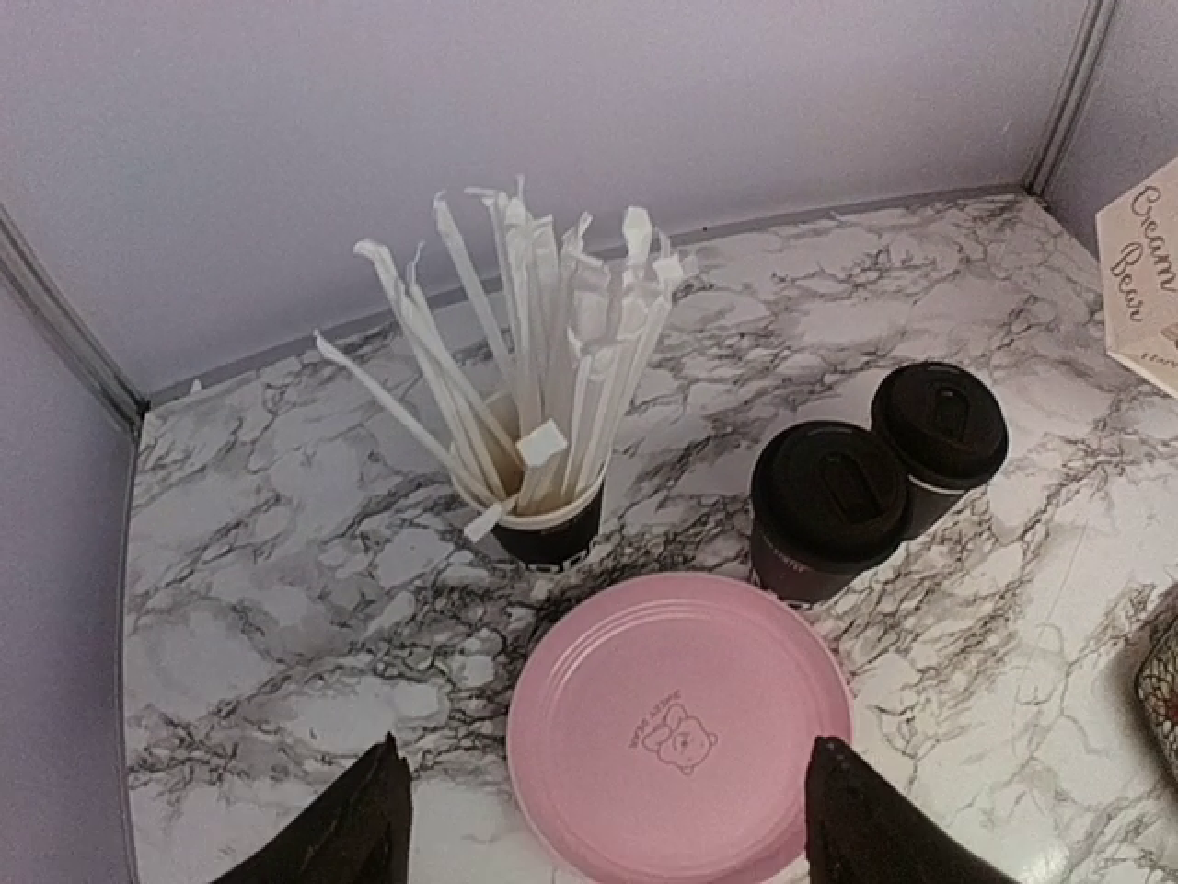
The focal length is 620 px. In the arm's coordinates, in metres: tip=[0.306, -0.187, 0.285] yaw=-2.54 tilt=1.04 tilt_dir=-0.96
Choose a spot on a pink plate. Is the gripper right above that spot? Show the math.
Pink plate: at (672, 704)
Spot straight below the gripper: (622, 819)
Offset right in the picture ≈ 0.031 m
Offset up in the picture ≈ 0.068 m
Picture right, in the arm's axes = (cos(yaw), sin(yaw)) = (cos(-2.54), sin(-2.54)) = (-0.824, -0.566)
Picture up, in the arm's axes = (-sin(yaw), cos(yaw)) = (0.566, -0.824)
Move = offset right * picture right + offset up * picture up = 0.031 * (-0.824, -0.566) + 0.068 * (0.566, -0.824) = (0.013, -0.074) m
Goal = tip + move = (0.306, -0.187) + (0.013, -0.074) = (0.319, -0.261) m
Length of the move = sqrt(0.013^2 + (-0.074)^2) = 0.075 m
Lined up (within 0.02 m)? 0.075 >= 0.02, so no
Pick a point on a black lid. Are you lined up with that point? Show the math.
Black lid: at (943, 422)
Spot straight below the gripper: (622, 819)
Offset right in the picture ≈ 0.189 m
Offset up in the picture ≈ 0.184 m
Picture right, in the arm's axes = (cos(yaw), sin(yaw)) = (cos(-2.54), sin(-2.54)) = (-0.824, -0.566)
Picture up, in the arm's axes = (-sin(yaw), cos(yaw)) = (0.566, -0.824)
Move = offset right * picture right + offset up * picture up = 0.189 * (-0.824, -0.566) + 0.184 * (0.566, -0.824) = (-0.052, -0.259) m
Goal = tip + move = (0.306, -0.187) + (-0.052, -0.259) = (0.254, -0.446) m
Length of the move = sqrt((-0.052)^2 + (-0.259)^2) = 0.264 m
Lined up (within 0.02 m)? 0.264 >= 0.02, so no
